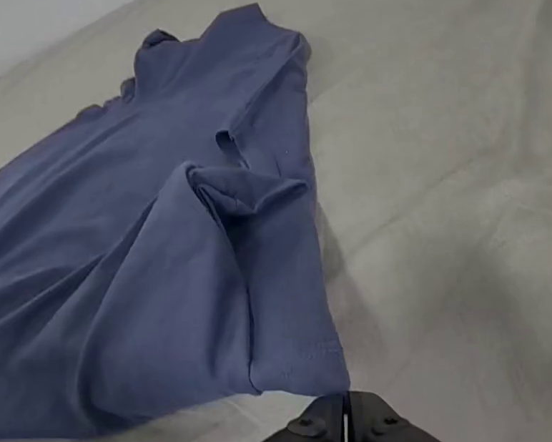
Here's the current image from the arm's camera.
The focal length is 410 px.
When you look at this picture and think about how far things are from the camera, which would you say is nearer, the surface at 49,304 or the surface at 517,437? the surface at 517,437
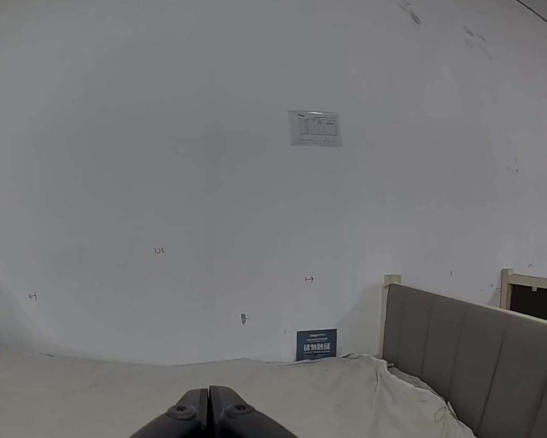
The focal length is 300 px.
When you look at this picture and think about how far things are from the camera, which would you say is nearer, the surface at 253,34 or the surface at 260,418? the surface at 260,418
